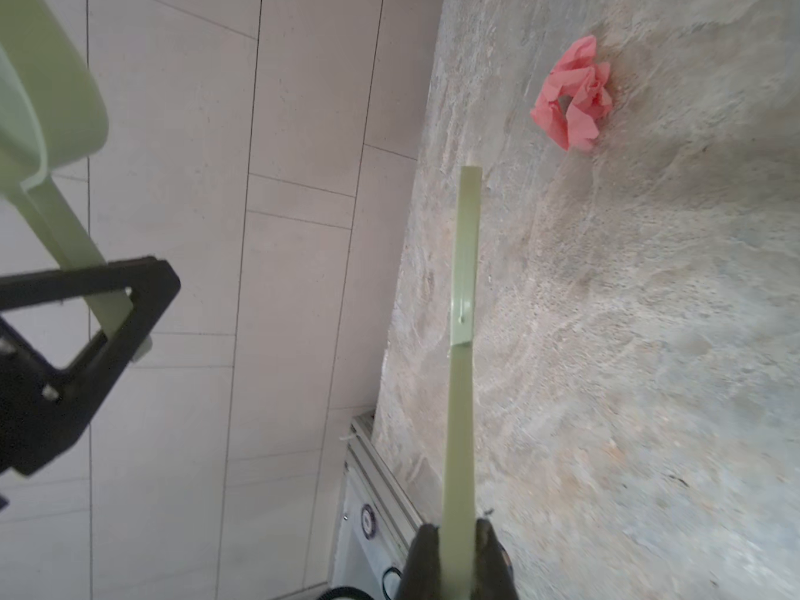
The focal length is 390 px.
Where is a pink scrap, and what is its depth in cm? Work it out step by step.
Pixel: (577, 78)
Edges: (547, 76), (611, 109)
Size in the image = sqrt((611 - 547)^2 + (109 - 76)^2) = 72 px
Actual size: about 4.4 cm
Distance = focal length * actual size / size in the image = 390 * 4.4 / 72 = 23.8 cm
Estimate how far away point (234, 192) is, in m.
0.443
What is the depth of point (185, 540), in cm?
51.8
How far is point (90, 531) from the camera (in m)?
0.458
